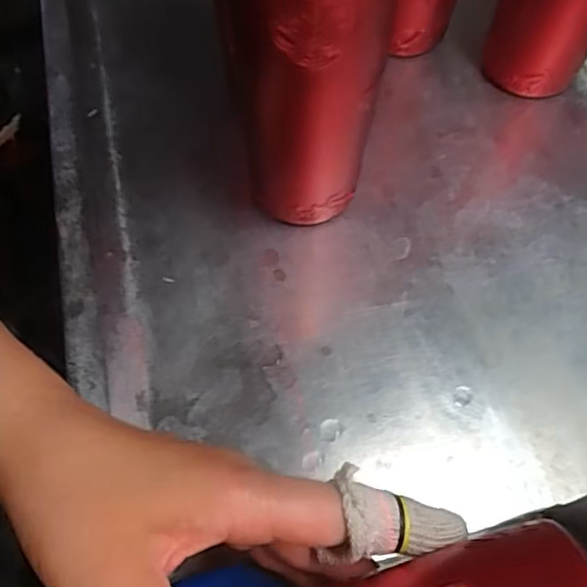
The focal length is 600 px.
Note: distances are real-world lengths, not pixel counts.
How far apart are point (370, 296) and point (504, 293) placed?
0.086m

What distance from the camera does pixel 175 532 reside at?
20.0 cm

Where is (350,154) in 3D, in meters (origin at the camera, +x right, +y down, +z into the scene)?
(0.034, -0.084, 0.358)

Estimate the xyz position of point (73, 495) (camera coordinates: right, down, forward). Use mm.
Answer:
(-71, 64, 192)

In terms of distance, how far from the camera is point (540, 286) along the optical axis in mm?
387

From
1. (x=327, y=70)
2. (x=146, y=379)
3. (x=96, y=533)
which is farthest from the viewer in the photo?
(x=146, y=379)

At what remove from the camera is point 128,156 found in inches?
17.10

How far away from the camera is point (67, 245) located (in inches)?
15.22

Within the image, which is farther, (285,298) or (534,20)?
(534,20)

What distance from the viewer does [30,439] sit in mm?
207

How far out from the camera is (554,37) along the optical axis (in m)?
0.428

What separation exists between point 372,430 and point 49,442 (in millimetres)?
185

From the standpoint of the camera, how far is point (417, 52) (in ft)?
1.640

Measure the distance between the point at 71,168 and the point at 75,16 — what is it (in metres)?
0.183

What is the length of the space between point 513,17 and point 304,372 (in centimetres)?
30.4

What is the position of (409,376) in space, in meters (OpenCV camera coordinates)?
(0.068, 0.049, 0.354)

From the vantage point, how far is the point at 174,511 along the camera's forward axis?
0.650ft

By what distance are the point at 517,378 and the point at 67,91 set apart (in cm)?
38.5

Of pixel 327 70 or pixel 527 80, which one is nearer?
pixel 327 70

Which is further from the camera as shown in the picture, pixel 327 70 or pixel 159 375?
pixel 159 375

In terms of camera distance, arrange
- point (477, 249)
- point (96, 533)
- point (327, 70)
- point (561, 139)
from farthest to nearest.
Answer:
point (561, 139), point (477, 249), point (327, 70), point (96, 533)

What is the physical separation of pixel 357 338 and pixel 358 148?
0.114 meters

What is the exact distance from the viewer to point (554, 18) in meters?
0.416
